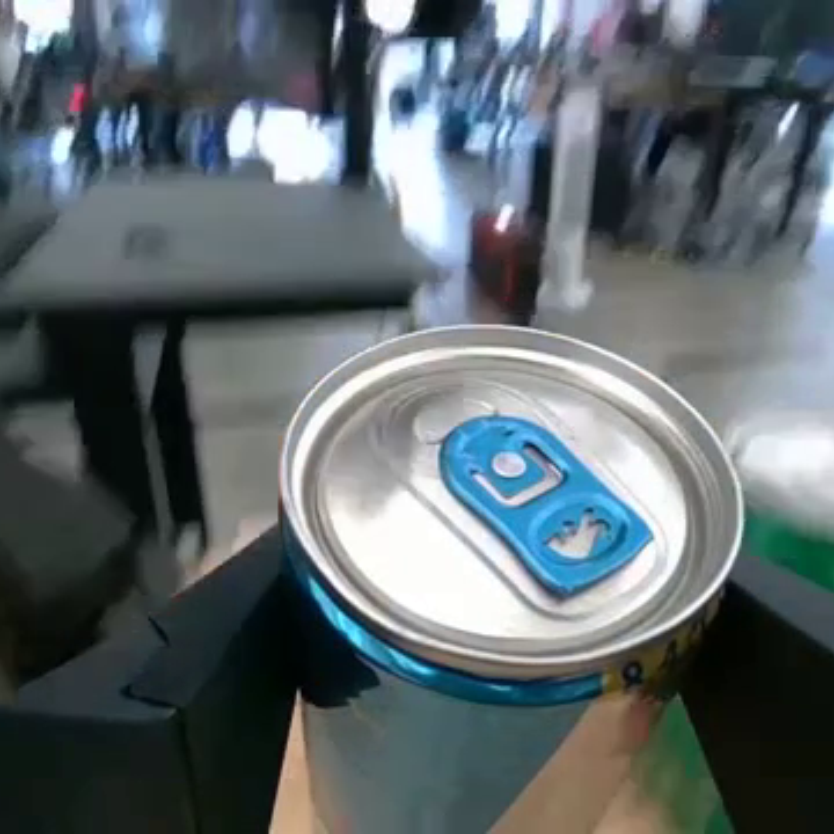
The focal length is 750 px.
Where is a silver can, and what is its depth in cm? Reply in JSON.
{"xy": [510, 494], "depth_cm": 8.3}
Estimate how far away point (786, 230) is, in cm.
441.9
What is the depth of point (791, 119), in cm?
412.8
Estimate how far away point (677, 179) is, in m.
4.30
